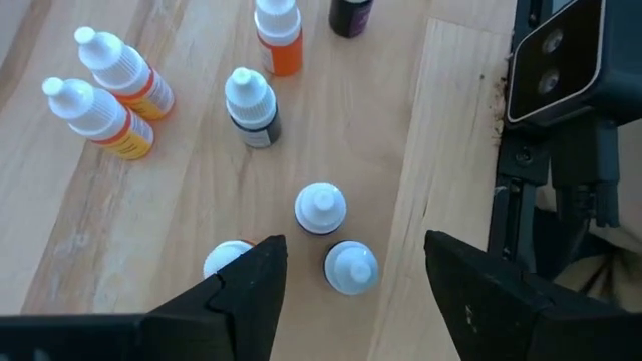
Tell me if the small bottle at pixel 125,75 is on the right or left side of the gripper as shown in the photo.
Left.
Against the small bottle at pixel 125,75, is the white cap at pixel 319,204 positioned right or left in this shot?
Right.
Would the gripper need to travel left to come in line with the orange bottle at pixel 277,14, which stays still?
Yes.
Toward the orange bottle at pixel 277,14, does the small bottle at pixel 125,75 need to move up or down in the image?
Up.
relative to the orange bottle at pixel 277,14, is the white cap at pixel 319,204 down or up in the photo
Down.
So if the arm pushes the gripper 60 millimetres forward, do the fingertips end up past the orange bottle at pixel 277,14 or not?
Yes.
